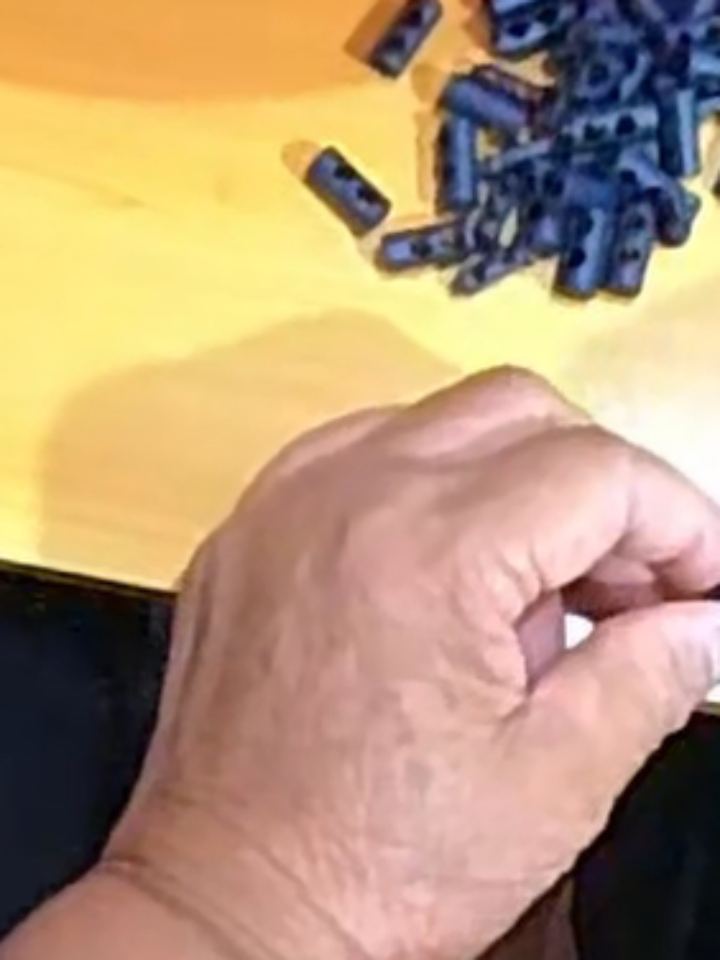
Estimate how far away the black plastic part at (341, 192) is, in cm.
37.4
